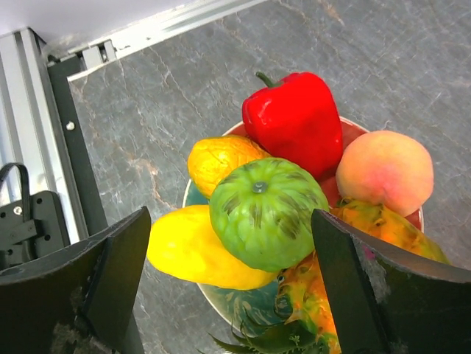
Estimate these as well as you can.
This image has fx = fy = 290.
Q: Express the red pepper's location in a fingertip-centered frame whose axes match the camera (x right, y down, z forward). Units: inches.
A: (1.8, -2.6, 2.8)
